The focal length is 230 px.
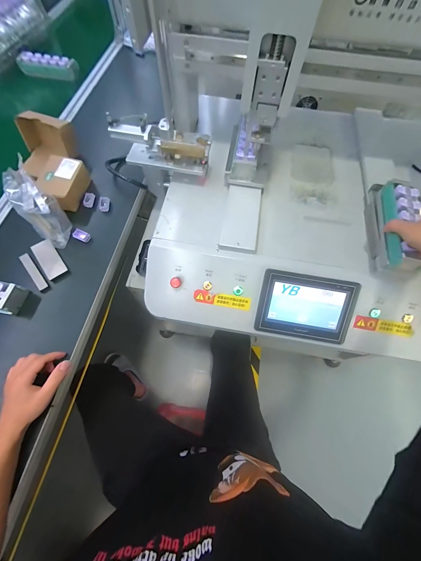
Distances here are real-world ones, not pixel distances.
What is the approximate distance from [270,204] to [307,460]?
3.880ft

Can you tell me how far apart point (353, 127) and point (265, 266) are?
547 millimetres

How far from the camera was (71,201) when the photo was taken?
577mm

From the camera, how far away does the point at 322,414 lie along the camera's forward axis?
112.1cm

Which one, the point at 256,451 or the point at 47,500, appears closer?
the point at 256,451

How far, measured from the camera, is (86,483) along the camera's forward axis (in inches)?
29.61

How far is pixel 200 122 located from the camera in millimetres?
920

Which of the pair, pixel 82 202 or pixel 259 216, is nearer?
pixel 259 216

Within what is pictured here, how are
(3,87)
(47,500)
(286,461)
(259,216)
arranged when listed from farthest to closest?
(286,461), (3,87), (47,500), (259,216)

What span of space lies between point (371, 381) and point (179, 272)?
3.435ft

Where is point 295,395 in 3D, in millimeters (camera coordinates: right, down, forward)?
(446, 605, 1216)

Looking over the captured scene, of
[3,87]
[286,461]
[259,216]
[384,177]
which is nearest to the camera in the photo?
[259,216]

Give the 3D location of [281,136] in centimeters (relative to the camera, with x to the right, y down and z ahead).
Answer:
(19.9, -40.3, 64.7)

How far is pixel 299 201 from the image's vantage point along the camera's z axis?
57.7cm

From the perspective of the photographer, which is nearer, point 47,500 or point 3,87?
point 47,500

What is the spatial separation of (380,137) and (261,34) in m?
0.542

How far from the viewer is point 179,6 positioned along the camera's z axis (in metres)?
0.402

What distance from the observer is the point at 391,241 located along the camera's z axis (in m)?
0.444

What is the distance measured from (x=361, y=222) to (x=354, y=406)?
3.041 feet

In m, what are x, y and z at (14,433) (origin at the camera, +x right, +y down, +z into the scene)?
(-0.307, 0.240, 0.362)

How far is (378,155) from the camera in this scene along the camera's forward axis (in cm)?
65.2

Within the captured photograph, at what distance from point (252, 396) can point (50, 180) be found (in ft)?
2.468

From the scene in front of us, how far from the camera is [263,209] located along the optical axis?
1.836ft
